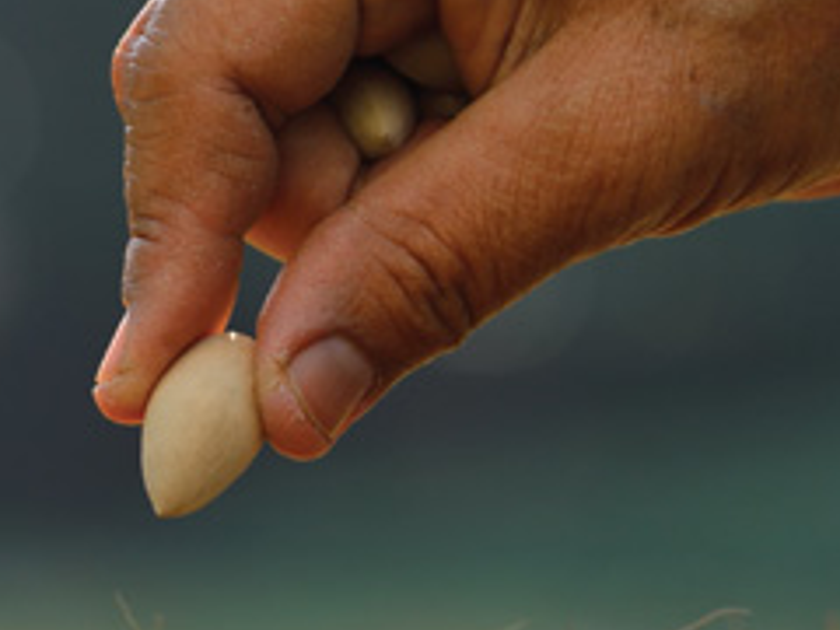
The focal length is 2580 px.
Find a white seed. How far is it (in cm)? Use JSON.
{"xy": [201, 425], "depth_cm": 35.3}
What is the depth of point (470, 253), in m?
0.361
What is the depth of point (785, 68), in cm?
36.0
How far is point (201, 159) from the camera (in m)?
0.366
